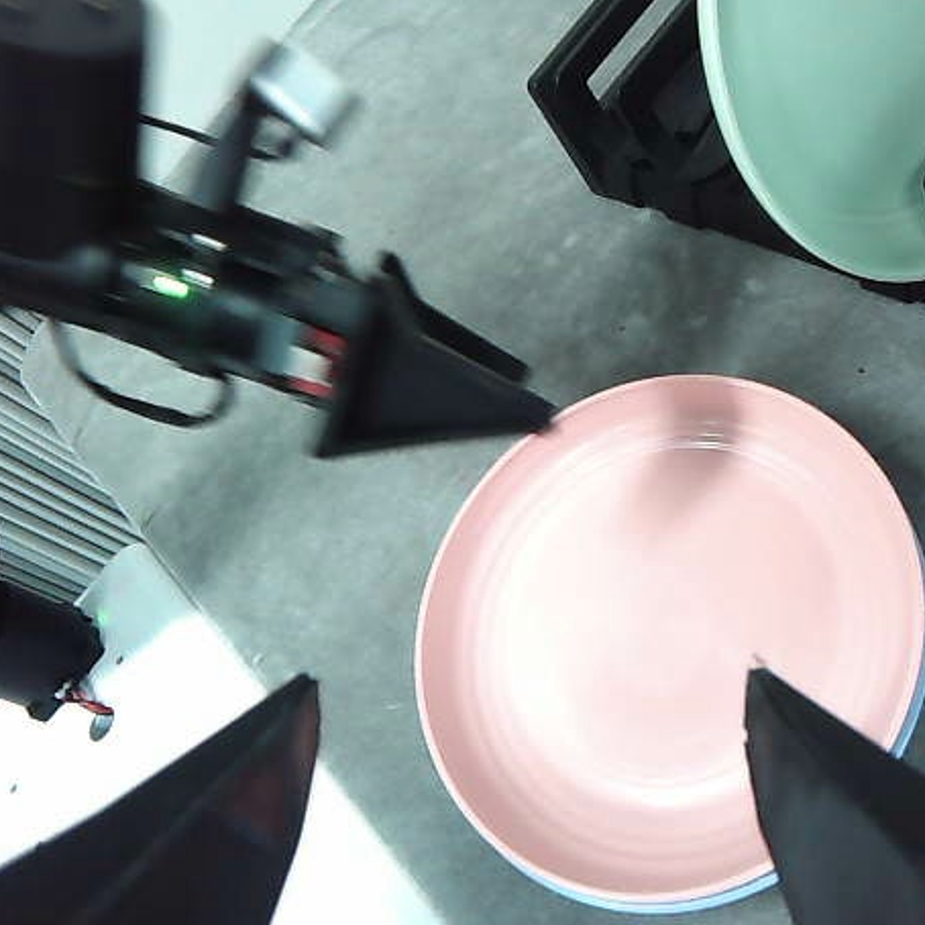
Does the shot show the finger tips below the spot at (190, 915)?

no

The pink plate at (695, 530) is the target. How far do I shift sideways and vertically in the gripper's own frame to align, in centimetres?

7cm right, then 8cm down

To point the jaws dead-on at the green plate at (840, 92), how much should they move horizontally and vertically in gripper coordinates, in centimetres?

11cm right, then 8cm up

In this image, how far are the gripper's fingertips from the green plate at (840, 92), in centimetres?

29cm

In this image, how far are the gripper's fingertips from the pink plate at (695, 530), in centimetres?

27cm

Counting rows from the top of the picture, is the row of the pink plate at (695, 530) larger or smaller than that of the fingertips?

smaller

